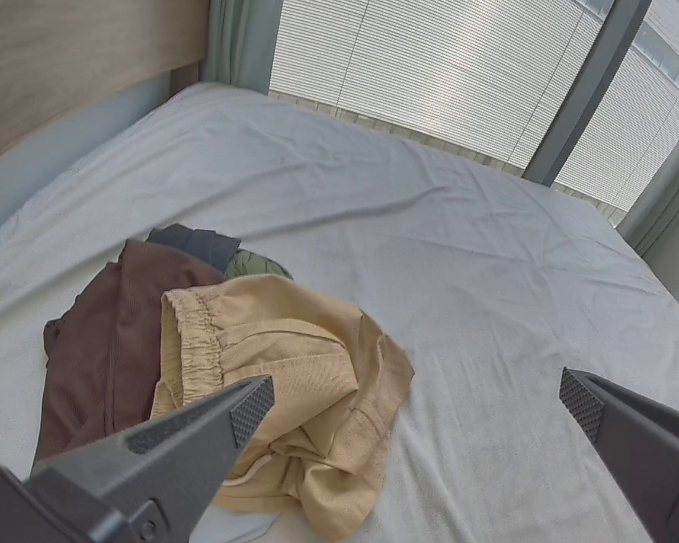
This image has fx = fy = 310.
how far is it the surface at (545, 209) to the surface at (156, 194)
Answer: Close to 1228 millimeters.
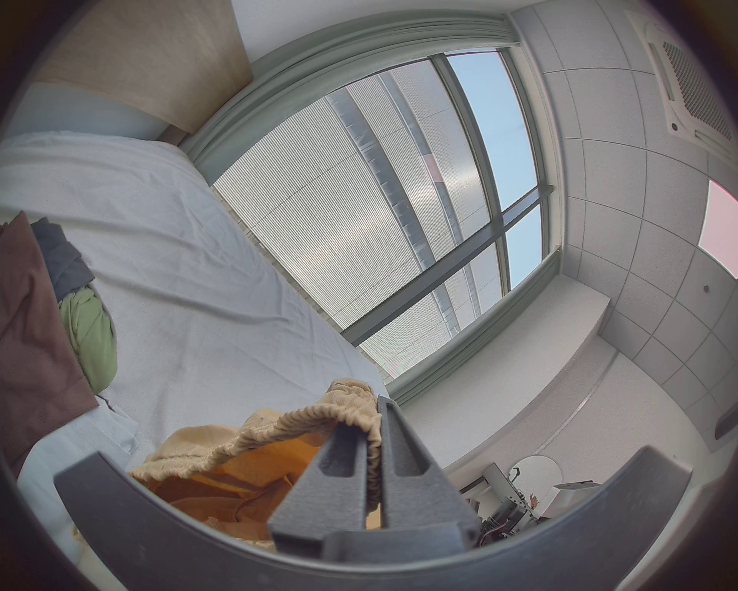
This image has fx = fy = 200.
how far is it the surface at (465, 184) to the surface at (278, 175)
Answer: Close to 1320 millimeters.
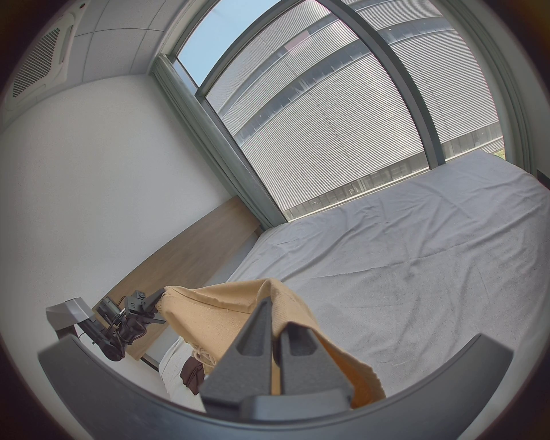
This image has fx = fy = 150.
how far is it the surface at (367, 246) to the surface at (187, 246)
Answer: Close to 1097 millimeters.
